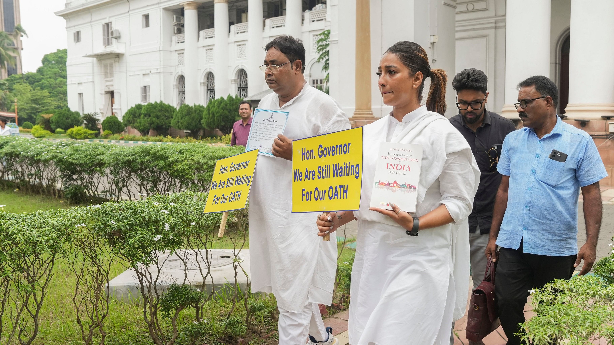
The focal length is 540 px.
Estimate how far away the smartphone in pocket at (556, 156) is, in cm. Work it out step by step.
Endpoints: (550, 153), (566, 160)
Actual size ~ 9.8 cm
Apparent size = sqrt((566 - 550)**2 + (160 - 153)**2) = 17 px
Depth = focal length * actual size / apparent size = 540 * 9.8 / 17 = 311.3 cm
